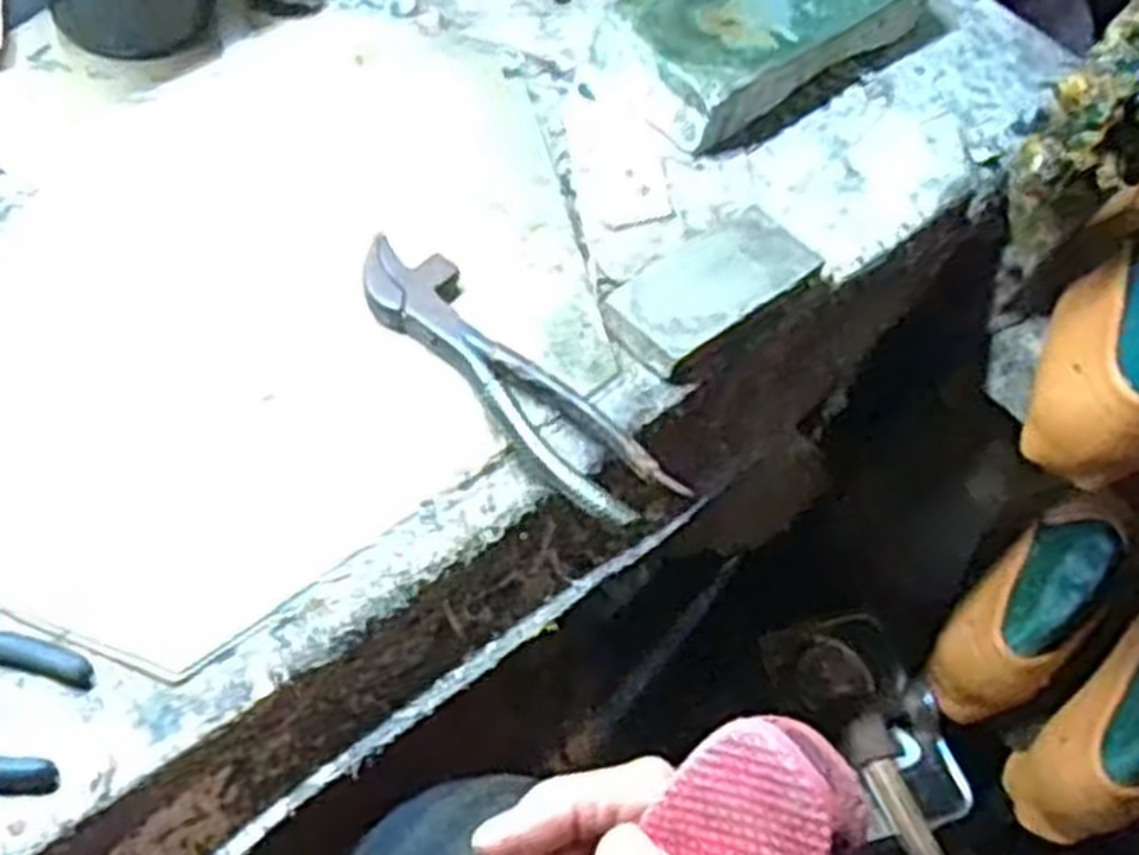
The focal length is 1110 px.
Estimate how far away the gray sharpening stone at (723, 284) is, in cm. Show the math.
Edge pixels: (621, 346), (788, 231)
Real size ≈ 9.8 cm
Size in pixels = √((788 - 621)² + (346 - 231)²) = 203 px
Depth = focal length · real size / size in pixels = 1110 · 9.8 / 203 = 53.6 cm
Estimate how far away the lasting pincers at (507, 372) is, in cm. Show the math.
Edge pixels: (367, 255), (642, 518)
Real size ≈ 17.3 cm
Size in pixels = √((642 - 367)² + (518 - 255)²) = 381 px
Depth = focal length · real size / size in pixels = 1110 · 17.3 / 381 = 50.4 cm
